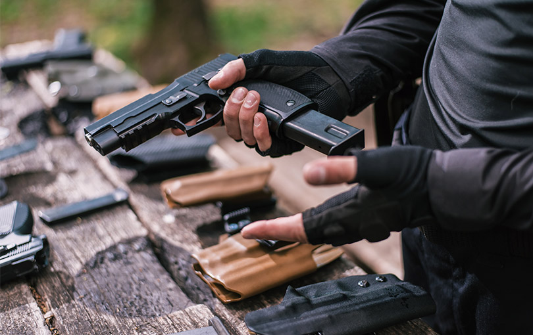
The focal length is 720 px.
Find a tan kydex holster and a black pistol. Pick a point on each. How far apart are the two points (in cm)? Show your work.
Tan kydex holster: pixel (257, 266), depth ~ 58.9 cm
Black pistol: pixel (210, 109), depth ~ 64.4 cm
Offset across the image ~ 14.0 cm
Depth offset = 64.4 - 58.9 = 5.5 cm
Straight-line distance = sqrt(offset across the image**2 + depth offset**2) = sqrt(14.0**2 + 5.5**2) = 15.0 cm
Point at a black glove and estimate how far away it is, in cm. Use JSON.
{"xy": [375, 199], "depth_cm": 48.5}
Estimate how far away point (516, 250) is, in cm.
51.1
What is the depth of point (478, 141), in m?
0.524
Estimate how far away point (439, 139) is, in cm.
55.7
